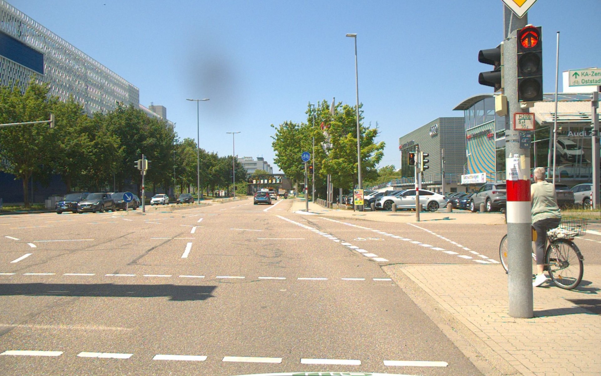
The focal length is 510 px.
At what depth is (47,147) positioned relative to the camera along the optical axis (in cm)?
5285

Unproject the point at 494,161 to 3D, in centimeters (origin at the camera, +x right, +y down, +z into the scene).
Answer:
(2048, -242, 5486)

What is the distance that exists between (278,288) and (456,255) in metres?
5.22

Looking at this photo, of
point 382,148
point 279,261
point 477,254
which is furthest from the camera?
point 382,148

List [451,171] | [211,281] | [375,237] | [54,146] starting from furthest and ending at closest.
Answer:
1. [451,171]
2. [54,146]
3. [375,237]
4. [211,281]

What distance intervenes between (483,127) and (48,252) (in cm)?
5372

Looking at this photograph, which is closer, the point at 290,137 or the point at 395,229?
the point at 395,229

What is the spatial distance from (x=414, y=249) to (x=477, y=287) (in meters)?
4.70

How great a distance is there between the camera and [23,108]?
5204 centimetres

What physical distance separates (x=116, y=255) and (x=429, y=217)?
1664cm

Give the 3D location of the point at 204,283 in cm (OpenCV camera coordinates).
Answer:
(-159, 148, 795)

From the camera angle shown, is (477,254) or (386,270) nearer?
(386,270)

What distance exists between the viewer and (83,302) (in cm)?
648

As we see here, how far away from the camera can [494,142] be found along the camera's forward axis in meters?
54.8

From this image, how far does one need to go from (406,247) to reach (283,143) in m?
54.9

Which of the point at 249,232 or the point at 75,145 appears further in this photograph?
the point at 75,145

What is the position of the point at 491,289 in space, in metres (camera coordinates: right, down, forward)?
(2.73, 1.46, 7.43)

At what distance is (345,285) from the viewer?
774cm

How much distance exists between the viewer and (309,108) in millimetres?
66002

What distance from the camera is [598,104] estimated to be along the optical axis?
46487 millimetres

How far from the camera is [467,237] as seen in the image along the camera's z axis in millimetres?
15095

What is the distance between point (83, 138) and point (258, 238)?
53.2m

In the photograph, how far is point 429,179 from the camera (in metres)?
75.4
